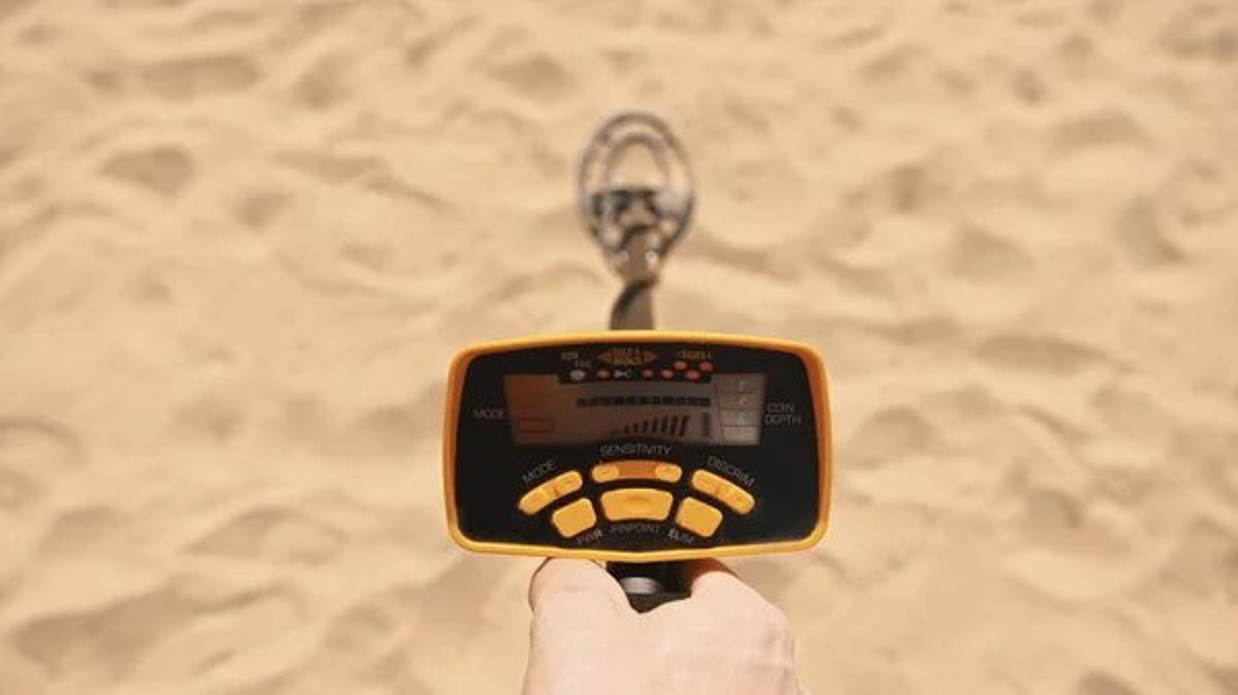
Q1. depth of the yellow button at (636, 471)
A1. About 0.501 meters.

Q2. Depth of the black rubber grip at (648, 584) from the viewer?
A2. About 0.499 meters.

Q3. Please report the distance between the lens and the metal detector control box at (638, 446).
A3. About 0.502 meters.

Q4. What's the length of the vector from the yellow button at (636, 471) to the black rubber grip at (648, 584)?
A4. About 0.046 meters.

Q5. distance the metal detector control box at (638, 446) and the spot at pixel (694, 531)
A5. About 0.040 meters.

Q6. How far into the scene is the spot at pixel (679, 347), counting from the camera?
A6. About 0.496 meters.

